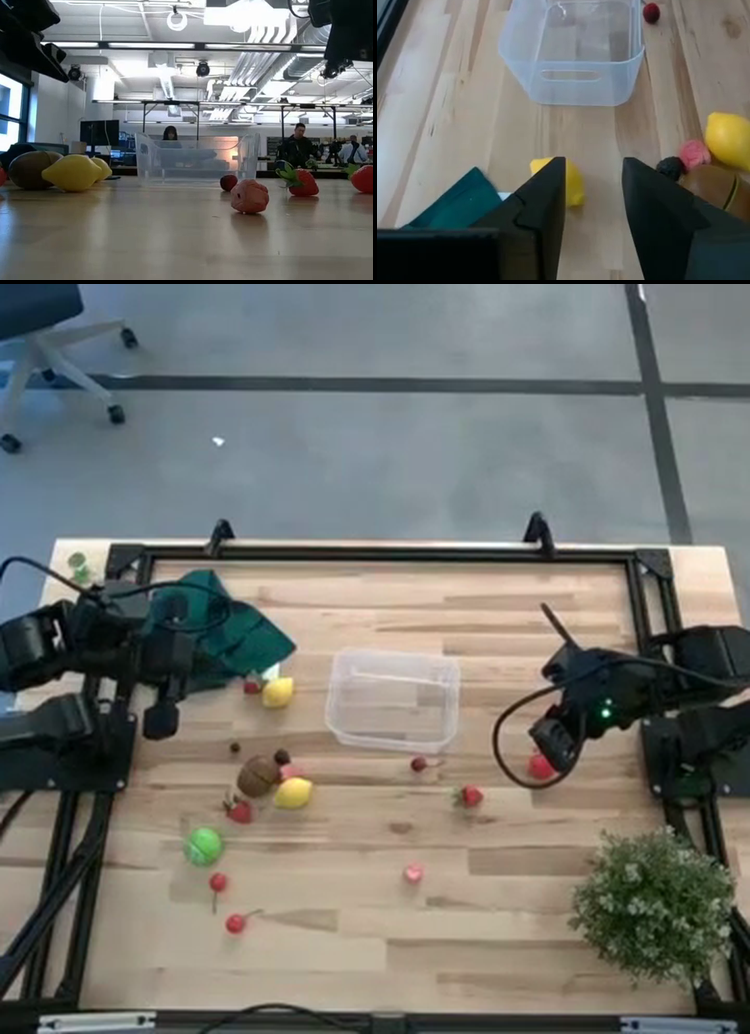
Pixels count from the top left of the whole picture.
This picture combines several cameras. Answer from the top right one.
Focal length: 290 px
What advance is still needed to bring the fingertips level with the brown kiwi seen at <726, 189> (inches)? 4.0
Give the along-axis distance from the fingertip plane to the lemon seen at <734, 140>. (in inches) 5.5
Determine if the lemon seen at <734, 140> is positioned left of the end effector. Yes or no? no
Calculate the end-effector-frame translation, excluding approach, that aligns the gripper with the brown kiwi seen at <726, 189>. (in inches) 4.3 right / 2.9 down
